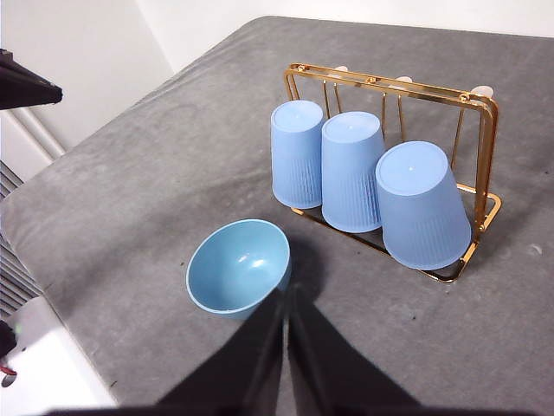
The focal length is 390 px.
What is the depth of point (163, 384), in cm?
41.5
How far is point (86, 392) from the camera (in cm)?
43.6
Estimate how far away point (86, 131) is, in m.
1.496
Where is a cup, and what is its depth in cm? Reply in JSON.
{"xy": [426, 224], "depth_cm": 32.3}
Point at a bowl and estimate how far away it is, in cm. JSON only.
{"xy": [241, 262], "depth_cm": 47.1}
